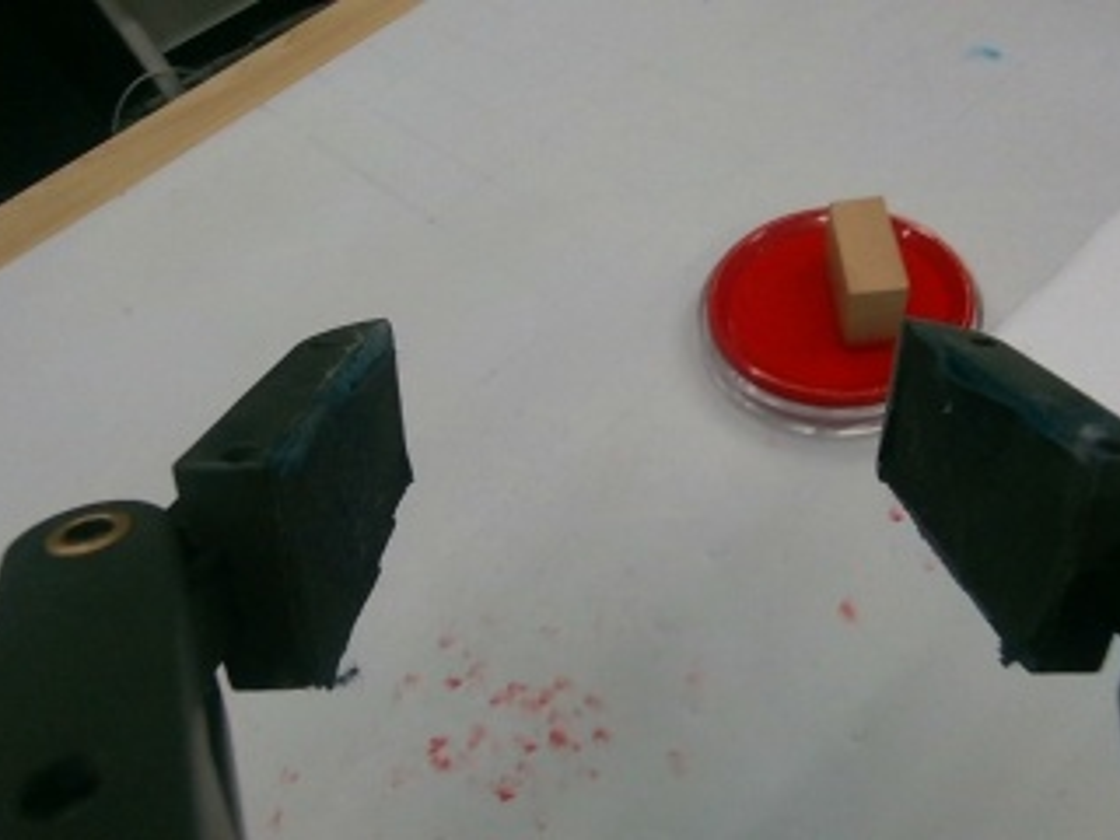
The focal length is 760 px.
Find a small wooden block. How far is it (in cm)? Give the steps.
Position in the image: (866, 264)
Opposite edges: (852, 199), (881, 340)
Size in pixels = sqrt((881 - 852)^2 + (340 - 199)^2) = 144 px
True size ≈ 4.0 cm
Distance = focal length * true size / size in pixels = 760 * 4.0 / 144 = 21.1 cm
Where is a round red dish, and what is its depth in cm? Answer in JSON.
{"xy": [810, 376], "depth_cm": 20.7}
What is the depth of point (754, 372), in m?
0.21
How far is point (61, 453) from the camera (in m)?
0.26
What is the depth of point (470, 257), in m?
0.28
